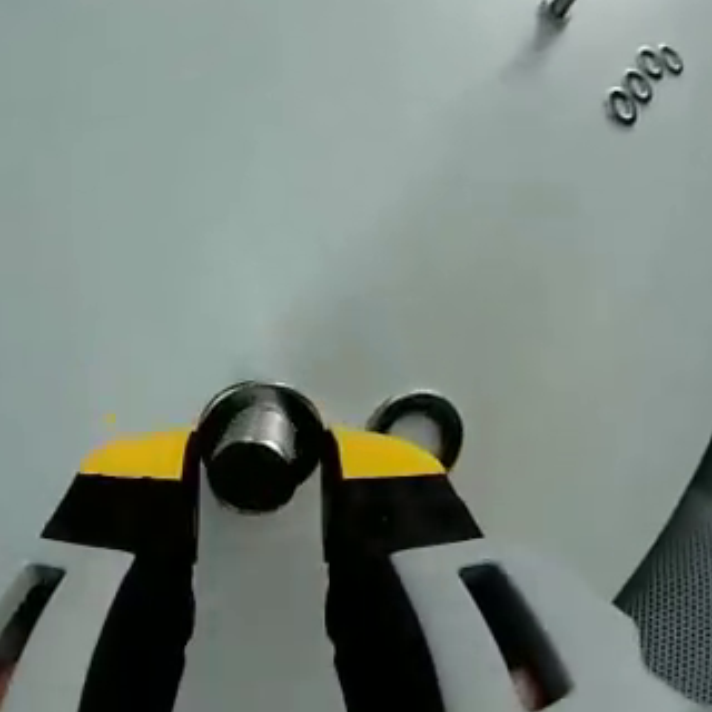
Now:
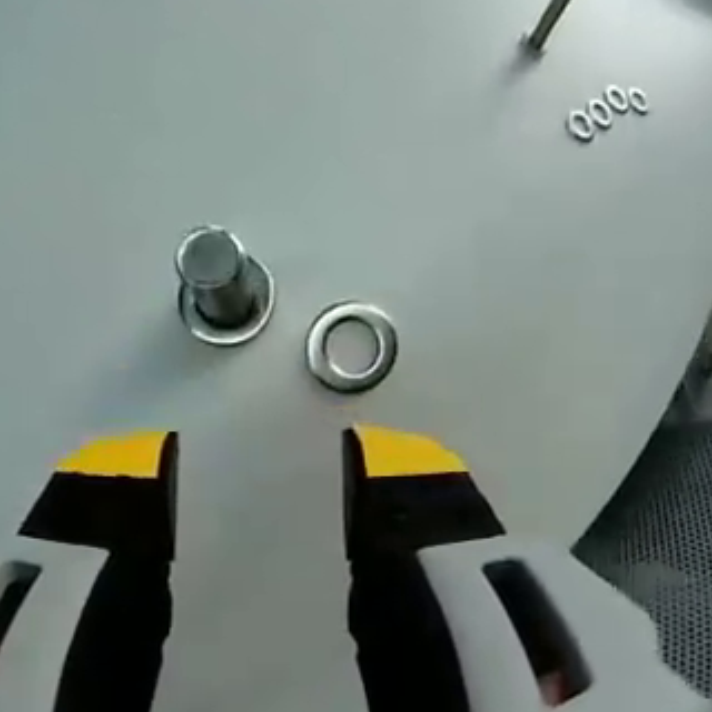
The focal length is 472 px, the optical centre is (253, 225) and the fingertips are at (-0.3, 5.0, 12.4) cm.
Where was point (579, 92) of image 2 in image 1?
[611, 61]
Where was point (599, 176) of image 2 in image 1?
[648, 163]
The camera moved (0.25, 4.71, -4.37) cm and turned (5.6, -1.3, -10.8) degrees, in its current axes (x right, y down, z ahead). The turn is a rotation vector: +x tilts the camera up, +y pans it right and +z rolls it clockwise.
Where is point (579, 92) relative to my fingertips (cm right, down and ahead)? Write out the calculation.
Match in image 1: (611, 61)
Lens distortion: too large to triangulate
Depth ≈ 22.3 cm
Right of the camera ≈ 19.3 cm
Down from the camera ≈ -7.9 cm
Offset = (right, down, depth) - fingertips = (19.3, -7.9, 22.3) - (-0.3, 5.0, 12.4) = (19.6, -12.9, 9.9) cm
Between the fingers? no
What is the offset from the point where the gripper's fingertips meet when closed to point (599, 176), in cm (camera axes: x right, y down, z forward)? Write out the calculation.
Match in image 1: (648, 163)
Lens distortion: too large to triangulate
Depth ≈ 20.4 cm
Right of the camera ≈ 18.7 cm
Down from the camera ≈ -2.6 cm
Offset = (right, down, depth) - fingertips = (18.7, -2.6, 20.4) - (-0.3, 5.0, 12.4) = (19.0, -7.6, 8.0) cm
Between the fingers? no
